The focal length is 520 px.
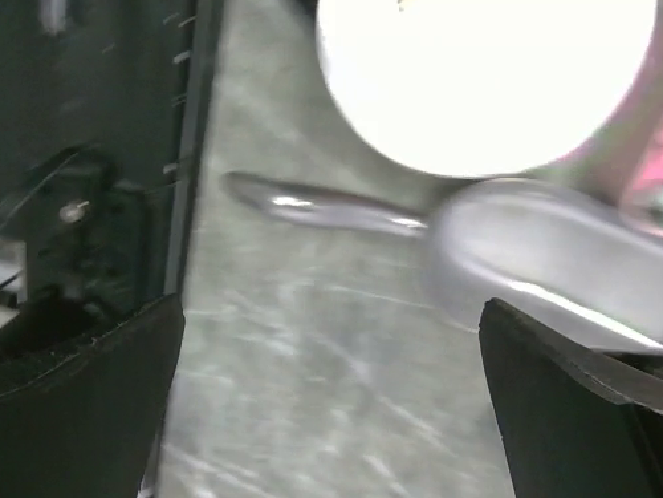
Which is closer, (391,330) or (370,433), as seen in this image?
(391,330)

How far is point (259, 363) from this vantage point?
330 mm

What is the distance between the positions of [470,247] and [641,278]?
3.37 inches

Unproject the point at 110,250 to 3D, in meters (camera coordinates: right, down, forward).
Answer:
(-0.126, 0.001, 0.300)

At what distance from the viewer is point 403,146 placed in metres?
0.154

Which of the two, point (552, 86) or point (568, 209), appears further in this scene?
point (568, 209)

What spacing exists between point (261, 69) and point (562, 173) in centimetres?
15.9

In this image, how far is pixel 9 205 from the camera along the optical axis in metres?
0.278

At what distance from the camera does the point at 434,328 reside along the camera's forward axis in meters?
0.304

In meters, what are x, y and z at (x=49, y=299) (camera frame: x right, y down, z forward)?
(-0.162, 0.029, 0.302)

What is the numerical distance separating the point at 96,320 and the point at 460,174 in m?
0.238

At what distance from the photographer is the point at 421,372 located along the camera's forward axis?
0.318 m

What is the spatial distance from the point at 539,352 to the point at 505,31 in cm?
9.1

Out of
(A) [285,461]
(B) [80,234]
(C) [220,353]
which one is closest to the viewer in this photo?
(B) [80,234]

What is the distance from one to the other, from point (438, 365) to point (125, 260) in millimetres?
194

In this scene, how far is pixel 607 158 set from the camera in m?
0.242

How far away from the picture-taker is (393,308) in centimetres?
30.2

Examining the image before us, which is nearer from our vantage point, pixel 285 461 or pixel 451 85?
pixel 451 85

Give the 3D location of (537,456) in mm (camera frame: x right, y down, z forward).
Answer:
(41, 41, 103)

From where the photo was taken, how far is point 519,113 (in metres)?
0.146

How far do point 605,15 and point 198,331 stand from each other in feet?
0.889

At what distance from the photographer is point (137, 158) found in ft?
0.927

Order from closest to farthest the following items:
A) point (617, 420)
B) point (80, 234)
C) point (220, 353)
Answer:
1. point (617, 420)
2. point (80, 234)
3. point (220, 353)
